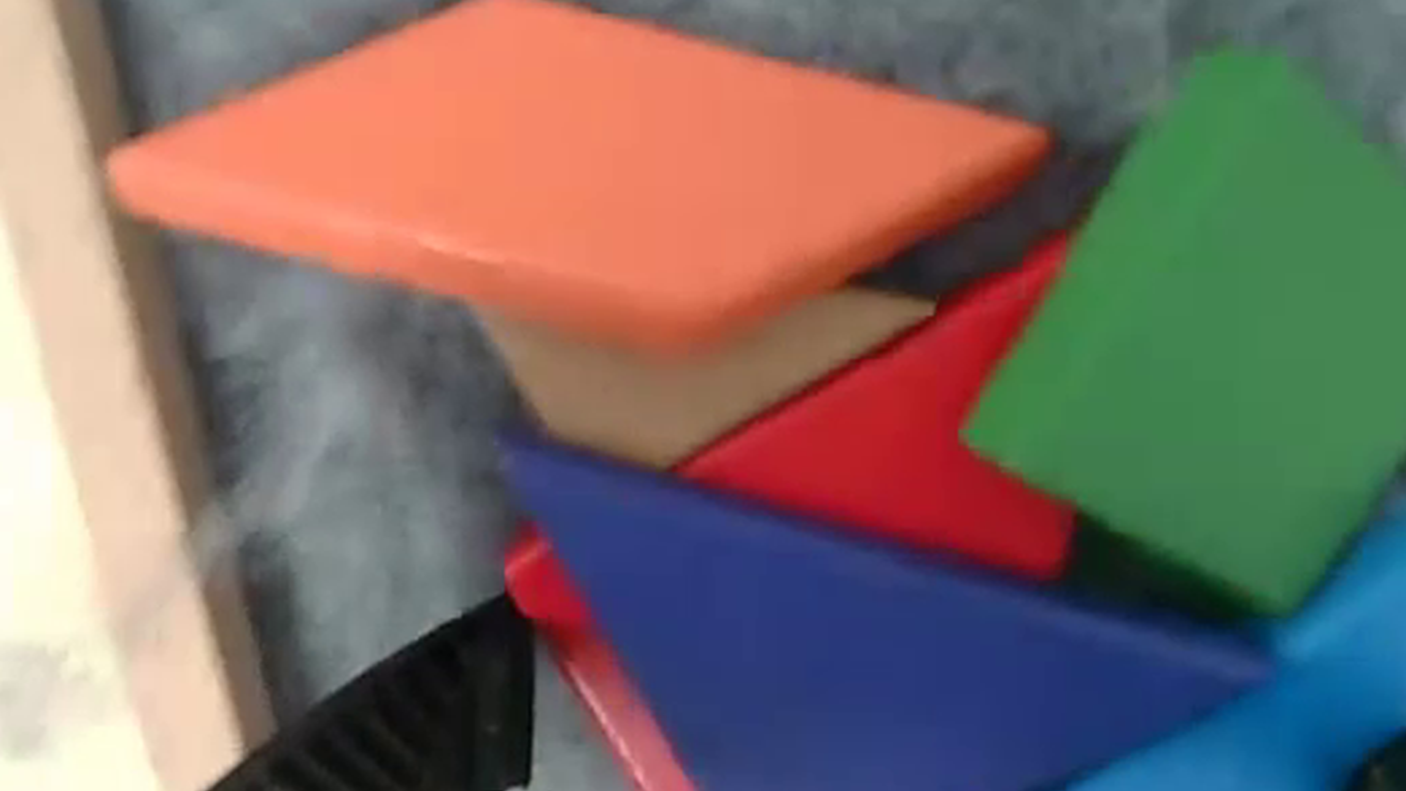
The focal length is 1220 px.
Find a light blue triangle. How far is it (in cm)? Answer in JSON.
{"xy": [1237, 732], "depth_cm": 10.8}
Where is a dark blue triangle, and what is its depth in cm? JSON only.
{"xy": [862, 662], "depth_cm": 10.6}
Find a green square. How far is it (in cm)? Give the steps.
Location: (1226, 328)
Edge pixels: (1128, 532), (1369, 145)
Size in the image = sqrt((1369 - 1128)^2 + (532 - 145)^2) = 456 px
True size: about 3.5 cm
Distance from the camera = focal length * true size / size in the image = 1220 * 3.5 / 456 = 9.4 cm
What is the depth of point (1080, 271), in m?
0.10
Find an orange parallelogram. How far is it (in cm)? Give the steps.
Location: (568, 166)
Edge pixels: (536, 321), (613, 18)
Size in the image = sqrt((613 - 536)^2 + (321 - 18)^2) = 313 px
True size: about 2.7 cm
Distance from the camera = focal length * true size / size in the image = 1220 * 2.7 / 313 = 10.5 cm
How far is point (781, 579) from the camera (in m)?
0.10
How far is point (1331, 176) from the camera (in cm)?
9.5
